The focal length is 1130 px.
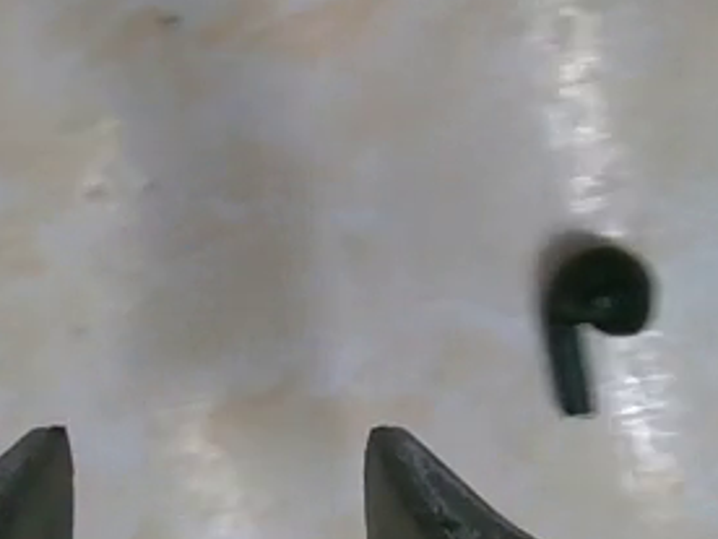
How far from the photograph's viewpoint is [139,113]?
0.19 m

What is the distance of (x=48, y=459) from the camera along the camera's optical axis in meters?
0.12

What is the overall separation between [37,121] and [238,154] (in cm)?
3.6

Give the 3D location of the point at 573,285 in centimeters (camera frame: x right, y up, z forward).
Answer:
(3.7, -0.3, 20.0)

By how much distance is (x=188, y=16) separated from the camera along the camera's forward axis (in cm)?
19.1

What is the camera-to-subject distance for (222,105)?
0.20 meters

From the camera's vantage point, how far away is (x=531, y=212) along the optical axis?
201 millimetres

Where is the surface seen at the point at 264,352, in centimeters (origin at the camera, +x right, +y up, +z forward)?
(-1.8, -1.5, 20.4)

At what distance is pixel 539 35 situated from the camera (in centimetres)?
19.5

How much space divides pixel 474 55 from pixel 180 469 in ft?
0.30

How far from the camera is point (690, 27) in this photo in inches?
7.70

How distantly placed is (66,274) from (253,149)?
4.1 cm

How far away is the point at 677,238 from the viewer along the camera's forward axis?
20.3 cm

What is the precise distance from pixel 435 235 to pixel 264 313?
34 millimetres

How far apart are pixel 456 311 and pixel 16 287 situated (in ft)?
0.26

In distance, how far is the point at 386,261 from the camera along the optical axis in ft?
0.66

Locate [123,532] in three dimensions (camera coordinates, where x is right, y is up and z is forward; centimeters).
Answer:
(-4.5, -5.0, 21.0)
